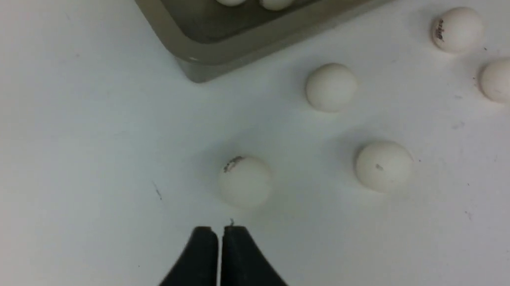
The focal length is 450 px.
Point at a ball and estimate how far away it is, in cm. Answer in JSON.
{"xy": [383, 160], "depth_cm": 32.6}
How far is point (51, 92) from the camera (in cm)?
35.3
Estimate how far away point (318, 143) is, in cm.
36.6
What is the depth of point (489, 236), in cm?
35.3
